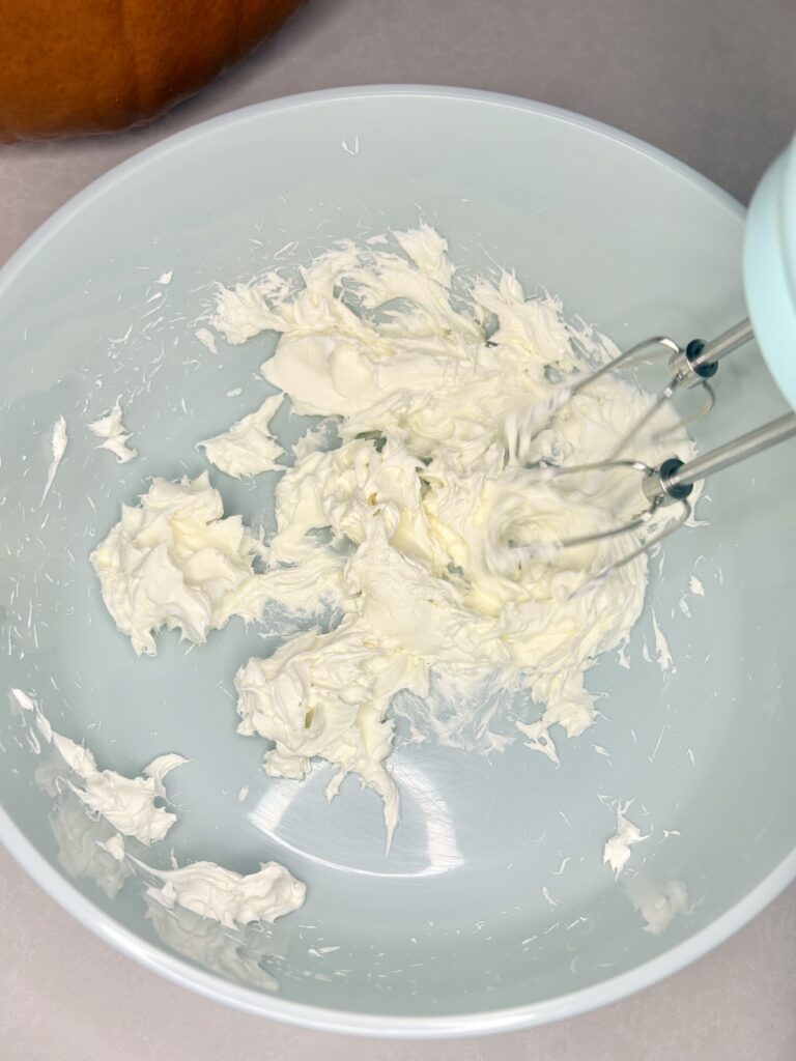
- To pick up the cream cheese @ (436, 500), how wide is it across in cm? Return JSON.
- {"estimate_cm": 13.6}
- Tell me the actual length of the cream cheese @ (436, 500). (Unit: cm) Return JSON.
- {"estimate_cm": 20.2}
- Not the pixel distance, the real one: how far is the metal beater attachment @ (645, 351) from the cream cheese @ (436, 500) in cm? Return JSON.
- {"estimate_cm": 8.4}
